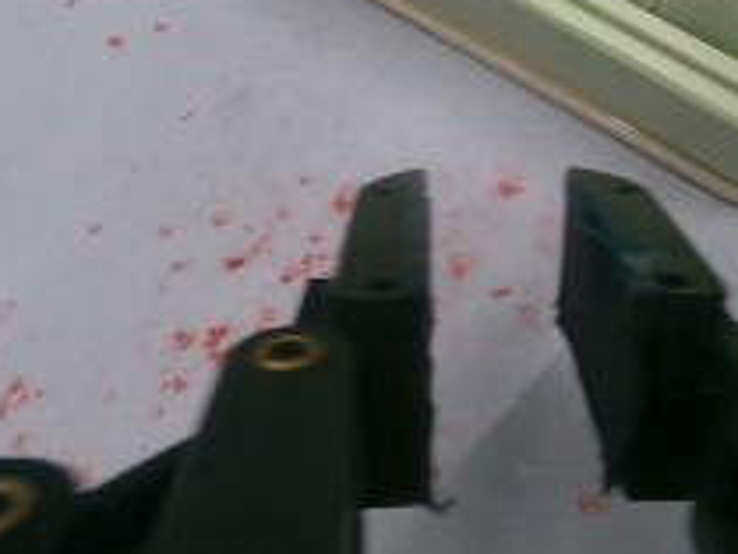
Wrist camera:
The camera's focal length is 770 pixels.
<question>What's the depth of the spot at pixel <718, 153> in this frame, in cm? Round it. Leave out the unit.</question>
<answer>12</answer>
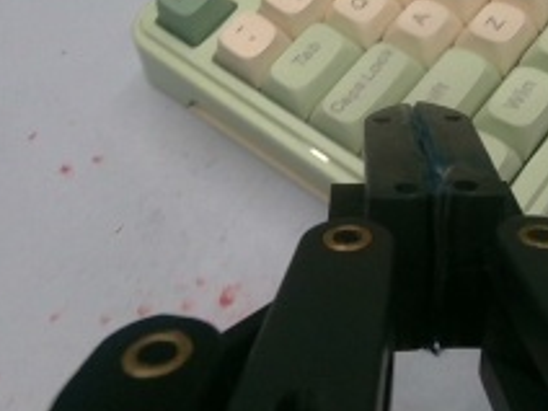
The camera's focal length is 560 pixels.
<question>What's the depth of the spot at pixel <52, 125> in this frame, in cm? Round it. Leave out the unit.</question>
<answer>23</answer>
